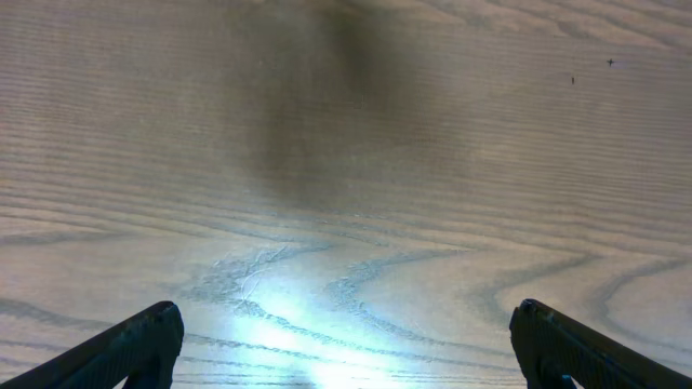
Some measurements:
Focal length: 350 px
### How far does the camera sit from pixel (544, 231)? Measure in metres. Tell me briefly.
In camera coordinates, pixel (544, 231) has a depth of 0.282m.

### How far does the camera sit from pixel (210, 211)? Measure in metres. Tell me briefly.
In camera coordinates, pixel (210, 211) has a depth of 0.257m.

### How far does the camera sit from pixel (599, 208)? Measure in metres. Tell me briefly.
In camera coordinates, pixel (599, 208) has a depth of 0.288m.

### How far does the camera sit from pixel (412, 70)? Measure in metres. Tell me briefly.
In camera coordinates, pixel (412, 70) has a depth of 0.276m.

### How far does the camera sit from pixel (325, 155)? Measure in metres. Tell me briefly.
In camera coordinates, pixel (325, 155) has a depth of 0.267m.

